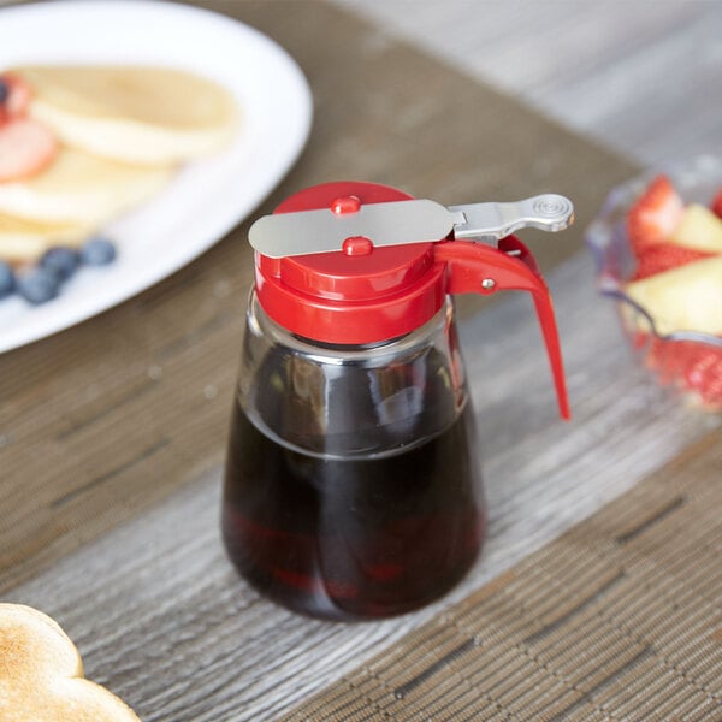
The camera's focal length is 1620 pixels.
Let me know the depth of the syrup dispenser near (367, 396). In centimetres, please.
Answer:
The syrup dispenser near (367, 396) sits about 48 cm away.
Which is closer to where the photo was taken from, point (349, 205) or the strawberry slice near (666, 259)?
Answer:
Should be point (349, 205).
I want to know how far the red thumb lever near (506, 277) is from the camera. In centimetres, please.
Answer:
It's about 48 cm away.
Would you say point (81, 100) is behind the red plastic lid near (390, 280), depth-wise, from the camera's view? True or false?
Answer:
True
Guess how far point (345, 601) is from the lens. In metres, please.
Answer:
I'd estimate 0.52 m.
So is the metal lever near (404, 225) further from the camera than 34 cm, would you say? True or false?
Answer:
True
